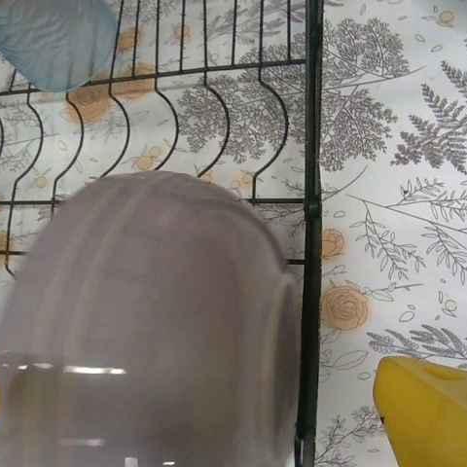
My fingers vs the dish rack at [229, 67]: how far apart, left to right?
right: 1.4 inches
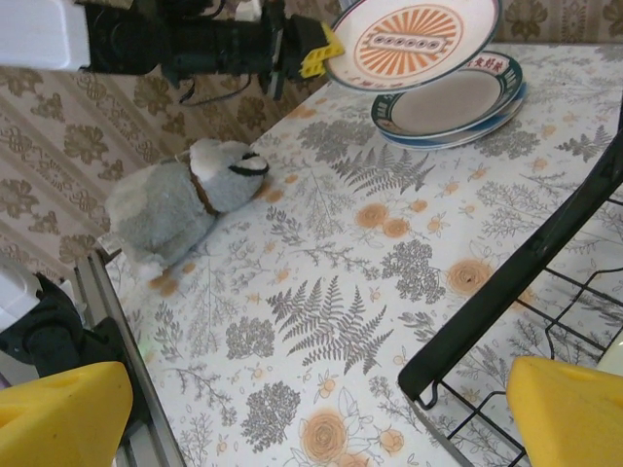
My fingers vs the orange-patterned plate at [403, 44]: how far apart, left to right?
right: 4.2 inches
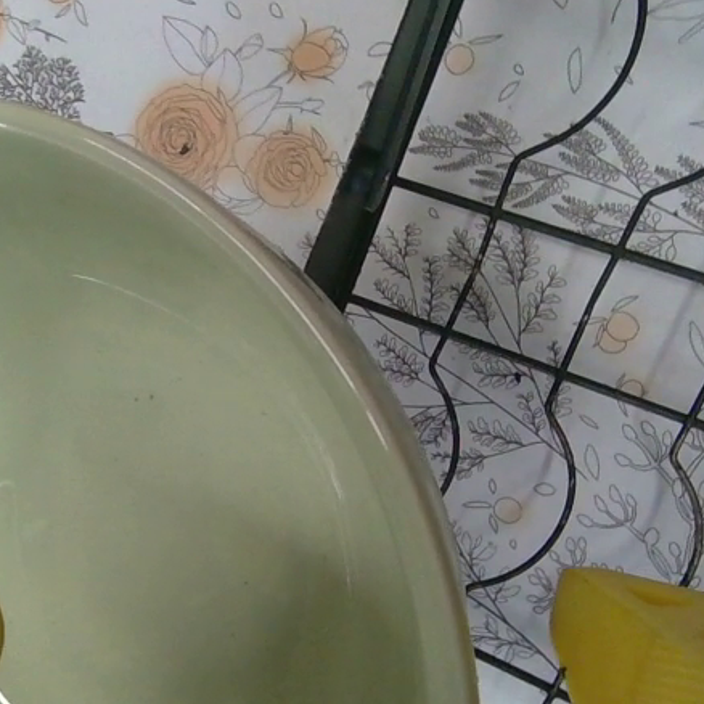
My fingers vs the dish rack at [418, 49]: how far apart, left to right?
right: 1.3 inches
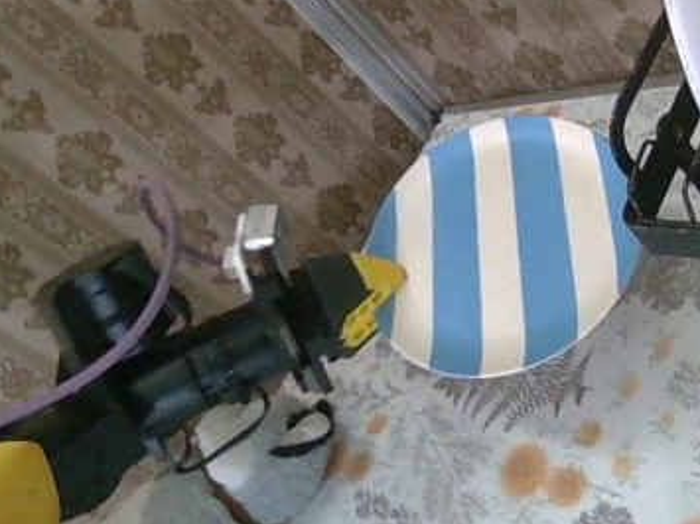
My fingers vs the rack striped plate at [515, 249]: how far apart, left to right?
right: 2.4 inches
